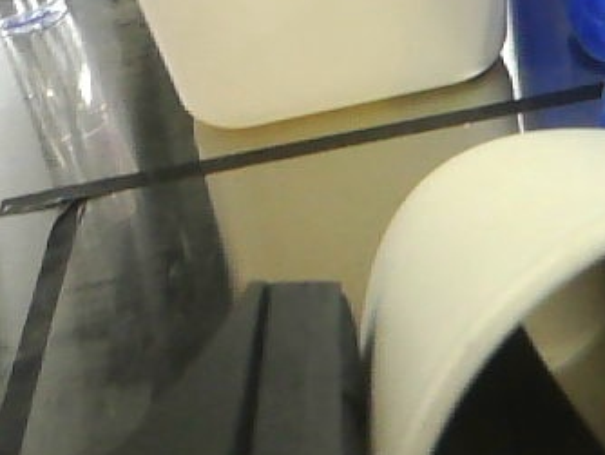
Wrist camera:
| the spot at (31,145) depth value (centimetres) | 64.3 |
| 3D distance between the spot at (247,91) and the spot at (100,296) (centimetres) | 15.7 |
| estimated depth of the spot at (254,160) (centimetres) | 57.7 |
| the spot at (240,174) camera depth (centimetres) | 57.1 |
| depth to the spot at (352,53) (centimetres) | 55.5 |
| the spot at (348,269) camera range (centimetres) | 48.7 |
